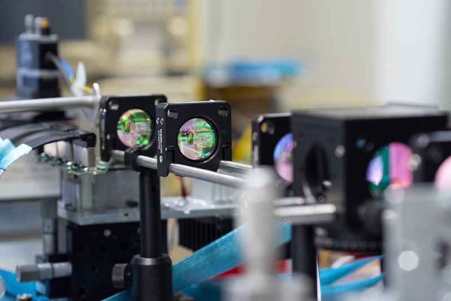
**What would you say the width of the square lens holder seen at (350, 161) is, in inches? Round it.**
That'd be about 2 in.

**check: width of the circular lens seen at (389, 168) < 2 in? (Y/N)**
Y

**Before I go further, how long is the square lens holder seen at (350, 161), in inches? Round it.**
Somewhere around 3 in.

